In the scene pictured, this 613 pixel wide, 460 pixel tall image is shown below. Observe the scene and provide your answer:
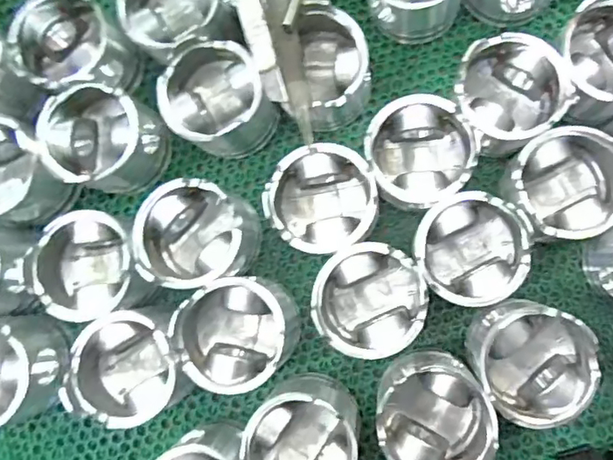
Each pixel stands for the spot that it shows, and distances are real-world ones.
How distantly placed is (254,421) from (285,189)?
198 millimetres

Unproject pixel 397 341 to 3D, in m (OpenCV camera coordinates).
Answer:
(0.076, 0.090, 0.434)

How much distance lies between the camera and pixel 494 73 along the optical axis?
46.8cm

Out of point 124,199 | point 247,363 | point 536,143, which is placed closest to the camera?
point 536,143

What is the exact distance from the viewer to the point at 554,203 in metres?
0.457

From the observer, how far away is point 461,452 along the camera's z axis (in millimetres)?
455

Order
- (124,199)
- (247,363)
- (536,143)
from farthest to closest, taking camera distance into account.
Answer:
(124,199), (247,363), (536,143)

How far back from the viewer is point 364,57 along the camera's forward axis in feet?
1.461

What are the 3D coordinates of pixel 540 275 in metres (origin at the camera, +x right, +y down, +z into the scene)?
(0.220, 0.043, 0.481)

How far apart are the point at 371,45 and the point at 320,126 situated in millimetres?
100

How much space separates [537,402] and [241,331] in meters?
0.263

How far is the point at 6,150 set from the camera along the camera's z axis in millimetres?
522

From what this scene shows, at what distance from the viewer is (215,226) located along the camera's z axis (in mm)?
512

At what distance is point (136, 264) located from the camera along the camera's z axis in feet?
1.480

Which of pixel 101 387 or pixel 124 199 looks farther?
pixel 124 199

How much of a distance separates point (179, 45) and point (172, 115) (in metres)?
0.060

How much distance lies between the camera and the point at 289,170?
0.471 metres

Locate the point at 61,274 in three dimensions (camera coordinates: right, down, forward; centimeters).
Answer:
(-22.1, 3.9, 50.8)

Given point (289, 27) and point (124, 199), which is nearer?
point (289, 27)

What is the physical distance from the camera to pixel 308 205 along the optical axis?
19.44 inches

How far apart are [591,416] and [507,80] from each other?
31.5cm

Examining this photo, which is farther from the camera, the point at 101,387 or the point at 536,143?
the point at 101,387

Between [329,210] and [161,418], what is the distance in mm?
255
